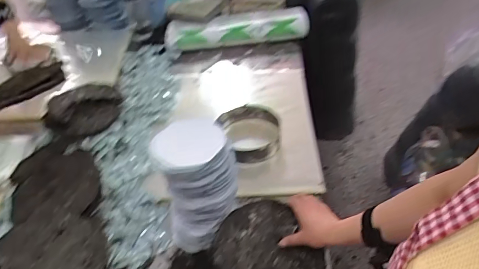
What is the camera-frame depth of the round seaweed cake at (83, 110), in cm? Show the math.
Edge pixels: (45, 126), (122, 97)
Physical size across the view ≈ 22.1 cm
Size in pixels = sqrt((122 - 45)^2 + (126 - 97)^2) = 82 px
Focal length ≈ 390 px
Distance = focal length * physical size / size in pixels = 390 * 22.1 / 82 = 105.1 cm
